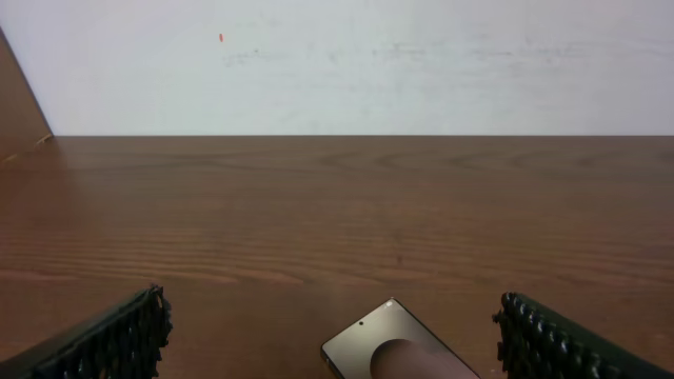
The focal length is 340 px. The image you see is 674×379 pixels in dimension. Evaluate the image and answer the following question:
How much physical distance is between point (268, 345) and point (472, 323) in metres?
0.167

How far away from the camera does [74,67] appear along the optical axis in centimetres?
57.1

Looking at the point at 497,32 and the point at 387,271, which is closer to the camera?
the point at 387,271

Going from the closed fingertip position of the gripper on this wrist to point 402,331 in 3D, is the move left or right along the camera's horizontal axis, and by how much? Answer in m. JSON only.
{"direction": "right", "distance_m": 0.050}

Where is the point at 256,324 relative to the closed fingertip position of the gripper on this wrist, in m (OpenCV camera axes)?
(-0.068, 0.078, 0.188)

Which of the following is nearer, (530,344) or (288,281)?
(530,344)

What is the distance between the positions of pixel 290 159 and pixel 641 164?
54.0 cm

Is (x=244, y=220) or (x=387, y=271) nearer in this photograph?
(x=387, y=271)

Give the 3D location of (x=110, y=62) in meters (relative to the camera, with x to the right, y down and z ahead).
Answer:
(-0.383, -0.213, 0.565)

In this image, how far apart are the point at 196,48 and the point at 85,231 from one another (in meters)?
0.324

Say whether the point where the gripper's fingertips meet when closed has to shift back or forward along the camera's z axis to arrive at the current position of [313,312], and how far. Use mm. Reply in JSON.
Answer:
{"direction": "forward", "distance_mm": 198}

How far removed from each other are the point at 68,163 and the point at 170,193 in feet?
0.725

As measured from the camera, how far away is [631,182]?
47.1 cm

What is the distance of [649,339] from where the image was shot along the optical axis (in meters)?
0.268

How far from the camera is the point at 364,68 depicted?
55.9 centimetres

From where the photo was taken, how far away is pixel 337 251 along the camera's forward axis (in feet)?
1.180

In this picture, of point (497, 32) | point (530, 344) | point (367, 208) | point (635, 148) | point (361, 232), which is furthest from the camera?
point (635, 148)

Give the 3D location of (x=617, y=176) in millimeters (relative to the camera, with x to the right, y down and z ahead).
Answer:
(399, -20, 486)

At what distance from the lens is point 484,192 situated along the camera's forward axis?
0.454 metres

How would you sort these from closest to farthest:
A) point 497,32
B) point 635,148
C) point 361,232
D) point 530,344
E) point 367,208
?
point 530,344
point 361,232
point 367,208
point 497,32
point 635,148

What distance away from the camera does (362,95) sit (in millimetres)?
582

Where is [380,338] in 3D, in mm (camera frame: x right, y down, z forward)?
(31, 113, 260)

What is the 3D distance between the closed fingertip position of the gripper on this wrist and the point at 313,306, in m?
0.216

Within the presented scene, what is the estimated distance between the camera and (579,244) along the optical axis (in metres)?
0.362

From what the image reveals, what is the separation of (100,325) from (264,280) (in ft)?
0.849

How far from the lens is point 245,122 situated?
614 mm

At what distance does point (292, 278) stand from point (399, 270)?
10.4 cm
